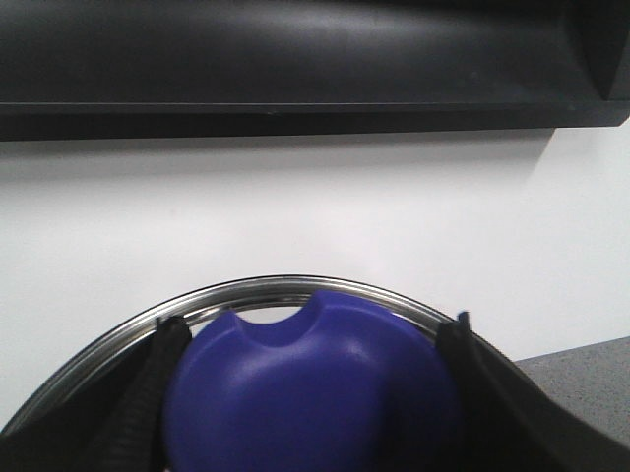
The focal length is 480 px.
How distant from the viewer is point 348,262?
0.459 meters

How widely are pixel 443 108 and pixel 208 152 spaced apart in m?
0.181

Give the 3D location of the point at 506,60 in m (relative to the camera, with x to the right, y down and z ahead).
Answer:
(0.154, -0.125, 0.393)

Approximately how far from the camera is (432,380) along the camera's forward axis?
91 mm

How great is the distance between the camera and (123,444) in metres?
0.067

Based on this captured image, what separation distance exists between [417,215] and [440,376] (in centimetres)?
38.5

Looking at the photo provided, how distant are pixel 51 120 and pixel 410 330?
253 mm

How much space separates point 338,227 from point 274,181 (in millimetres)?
78

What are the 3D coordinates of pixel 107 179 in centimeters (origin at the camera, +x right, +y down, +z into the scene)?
(-15.3, -2.6, 35.6)

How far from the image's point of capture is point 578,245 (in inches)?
21.73

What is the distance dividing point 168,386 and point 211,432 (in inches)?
0.42

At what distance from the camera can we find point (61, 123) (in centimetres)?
27.5

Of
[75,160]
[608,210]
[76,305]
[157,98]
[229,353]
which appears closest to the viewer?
[229,353]

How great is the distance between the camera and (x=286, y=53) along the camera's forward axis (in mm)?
328

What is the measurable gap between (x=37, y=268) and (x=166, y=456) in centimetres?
33.4

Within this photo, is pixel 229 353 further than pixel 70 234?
No

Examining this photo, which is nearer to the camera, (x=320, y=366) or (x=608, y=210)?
(x=320, y=366)

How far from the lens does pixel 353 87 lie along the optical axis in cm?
34.2

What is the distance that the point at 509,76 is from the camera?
392 mm

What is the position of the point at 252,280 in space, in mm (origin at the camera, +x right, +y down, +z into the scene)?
(-21, 22, 158)

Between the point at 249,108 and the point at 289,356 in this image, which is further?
the point at 249,108

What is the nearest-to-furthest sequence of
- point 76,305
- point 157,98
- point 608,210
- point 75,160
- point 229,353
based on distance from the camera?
point 229,353
point 157,98
point 75,160
point 76,305
point 608,210

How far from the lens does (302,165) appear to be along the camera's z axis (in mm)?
409
